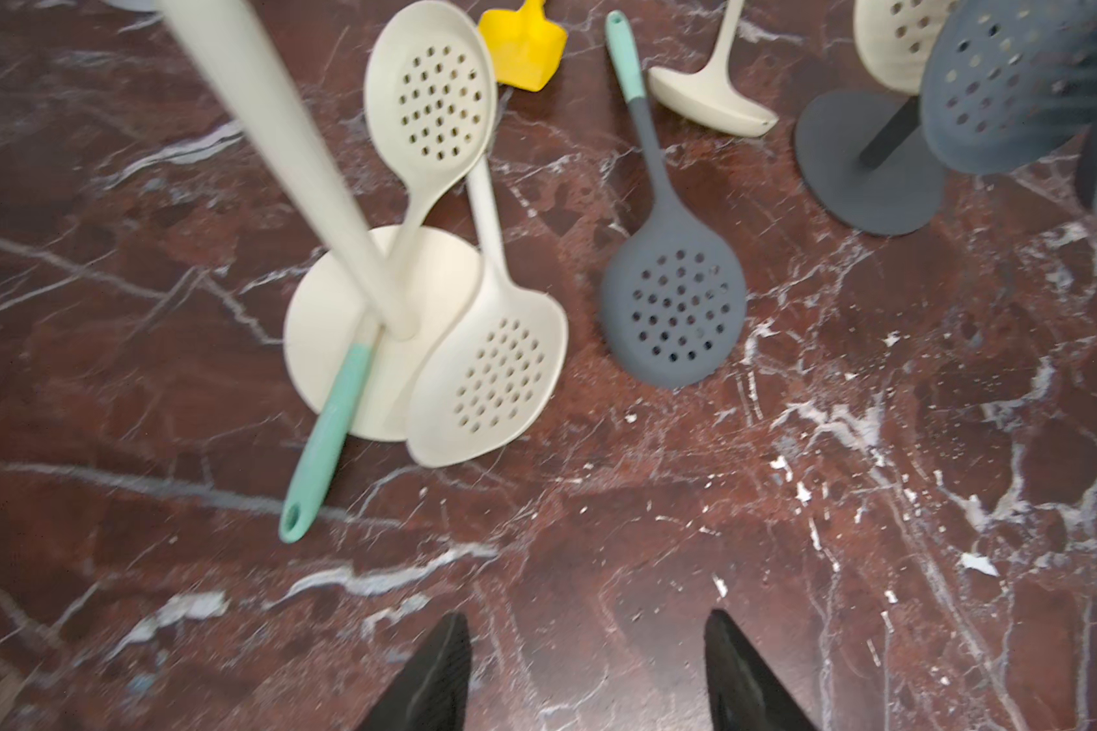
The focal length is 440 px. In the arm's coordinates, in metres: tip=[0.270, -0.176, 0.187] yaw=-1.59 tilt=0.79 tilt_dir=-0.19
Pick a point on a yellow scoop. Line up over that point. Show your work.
Yellow scoop: pixel (525, 39)
Going straight down, the gripper lands at: (540, 572)
Error right in the image ≈ -0.023 m
Error up in the image ≈ 0.370 m
Image right, in the arm's axes = (cos(yaw), sin(yaw)) = (cos(-1.59), sin(-1.59)) = (-0.019, -1.000)
Image up, in the arm's axes = (-sin(yaw), cos(yaw)) = (1.000, -0.019)
Move = error right × image right + error up × image up = -0.023 × (-0.019, -1.000) + 0.370 × (1.000, -0.019) = (0.370, 0.016) m
New position = tip + move = (0.270, -0.176) + (0.370, 0.016) = (0.640, -0.160) m
Length of the move = √(0.370² + 0.016²) = 0.370 m
Lined up already (within 0.02 m)? 0.370 ≥ 0.02, so no
